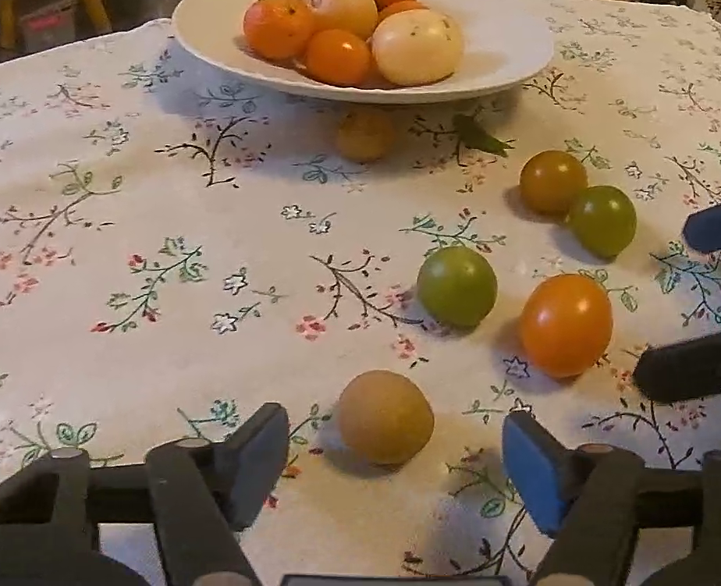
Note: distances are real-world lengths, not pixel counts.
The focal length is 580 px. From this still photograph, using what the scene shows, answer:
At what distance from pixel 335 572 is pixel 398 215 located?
0.481 feet

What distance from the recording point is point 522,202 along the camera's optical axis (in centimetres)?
25.1

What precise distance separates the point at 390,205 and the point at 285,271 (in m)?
0.06

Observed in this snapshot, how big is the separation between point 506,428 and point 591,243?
120 mm

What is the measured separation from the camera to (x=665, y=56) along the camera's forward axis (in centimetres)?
38.7

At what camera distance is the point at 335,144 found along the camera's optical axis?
0.27 meters

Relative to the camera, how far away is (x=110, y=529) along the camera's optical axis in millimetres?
141

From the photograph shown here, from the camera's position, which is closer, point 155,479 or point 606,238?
point 155,479

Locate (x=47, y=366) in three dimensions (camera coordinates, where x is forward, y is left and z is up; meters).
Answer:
(0.174, 0.106, -0.025)

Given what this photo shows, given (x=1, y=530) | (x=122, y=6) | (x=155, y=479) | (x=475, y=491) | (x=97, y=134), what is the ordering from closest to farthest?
(x=1, y=530), (x=155, y=479), (x=475, y=491), (x=97, y=134), (x=122, y=6)

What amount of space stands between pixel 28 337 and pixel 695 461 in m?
0.23

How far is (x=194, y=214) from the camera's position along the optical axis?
23.1 cm

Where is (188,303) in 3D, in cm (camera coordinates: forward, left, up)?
(19.8, 6.0, -0.4)

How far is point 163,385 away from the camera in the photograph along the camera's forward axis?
17.4cm

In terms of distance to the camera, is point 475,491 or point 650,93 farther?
point 650,93

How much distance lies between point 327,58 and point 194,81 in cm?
7.9

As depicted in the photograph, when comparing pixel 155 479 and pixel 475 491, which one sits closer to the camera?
pixel 155 479

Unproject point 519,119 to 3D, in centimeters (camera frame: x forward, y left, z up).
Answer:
(28.9, -8.3, 9.1)

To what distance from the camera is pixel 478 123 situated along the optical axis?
0.939ft

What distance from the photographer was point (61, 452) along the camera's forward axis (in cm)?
9.9

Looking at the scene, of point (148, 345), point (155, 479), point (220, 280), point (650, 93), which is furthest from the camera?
point (650, 93)

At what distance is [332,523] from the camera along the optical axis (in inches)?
5.86

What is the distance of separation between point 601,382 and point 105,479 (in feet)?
0.52
